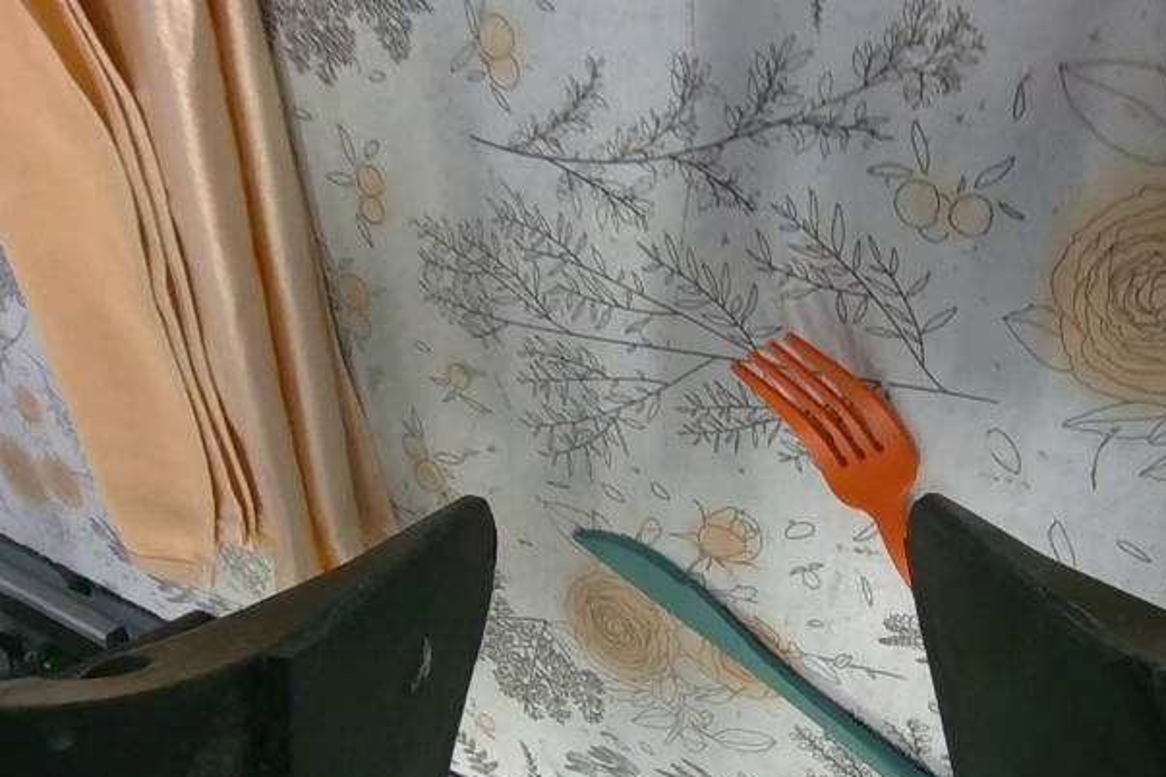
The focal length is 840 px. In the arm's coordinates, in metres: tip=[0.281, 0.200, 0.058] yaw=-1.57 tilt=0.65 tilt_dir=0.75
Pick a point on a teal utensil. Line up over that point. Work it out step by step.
Teal utensil: at (625, 555)
Going straight down, the gripper lands at: (803, 413)
Error right in the image ≈ -0.053 m
Error up in the image ≈ -0.056 m
Image right, in the arm's axes = (cos(yaw), sin(yaw)) = (cos(-1.57), sin(-1.57)) = (0.001, -1.000)
Image up, in the arm's axes = (-sin(yaw), cos(yaw)) = (1.000, 0.001)
Move = error right * image right + error up * image up = -0.053 * (0.001, -1.000) + (-0.056) * (1.000, 0.001) = (-0.056, 0.053) m
New position = tip + move = (0.281, 0.200) + (-0.056, 0.053) = (0.225, 0.253) m
Distance to move = sqrt((-0.056)^2 + 0.053^2) = 0.077 m
Lined up before the move (within 0.02 m)? 0.077 >= 0.02, so no
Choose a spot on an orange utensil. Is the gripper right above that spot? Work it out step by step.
Orange utensil: at (847, 426)
Going straight down, the gripper lands at: (803, 413)
Error right in the image ≈ 0.010 m
Error up in the image ≈ -0.002 m
Image right, in the arm's axes = (cos(yaw), sin(yaw)) = (cos(-1.57), sin(-1.57)) = (0.001, -1.000)
Image up, in the arm's axes = (-sin(yaw), cos(yaw)) = (1.000, 0.001)
Move = error right * image right + error up * image up = 0.010 * (0.001, -1.000) + (-0.002) * (1.000, 0.001) = (-0.002, -0.010) m
New position = tip + move = (0.281, 0.200) + (-0.002, -0.010) = (0.279, 0.190) m
Distance to move = sqrt((-0.002)^2 + (-0.010)^2) = 0.010 m
Lined up (within 0.02 m)? 0.010 < 0.02, so yes
